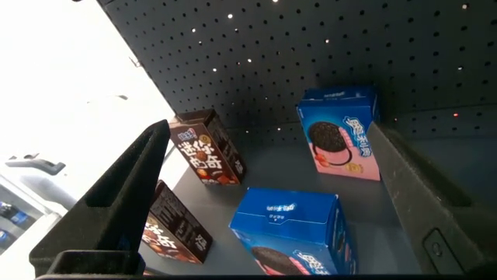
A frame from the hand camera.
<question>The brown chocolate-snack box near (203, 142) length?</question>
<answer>approximately 156 mm</answer>
